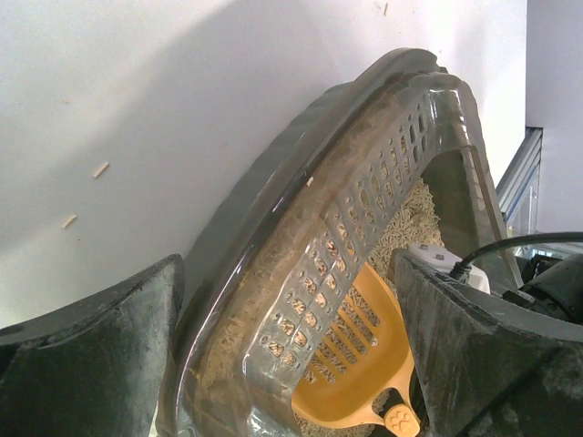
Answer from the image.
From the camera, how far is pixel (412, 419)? ~26.5 centimeters
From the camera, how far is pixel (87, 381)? ~8.1 centimeters
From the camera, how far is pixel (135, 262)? ~17.2 centimeters
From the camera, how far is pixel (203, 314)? ~13.1 centimeters
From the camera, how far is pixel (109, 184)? ~15.7 centimeters
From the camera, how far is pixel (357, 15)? ~24.7 centimeters
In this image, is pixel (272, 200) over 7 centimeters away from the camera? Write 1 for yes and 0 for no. 1
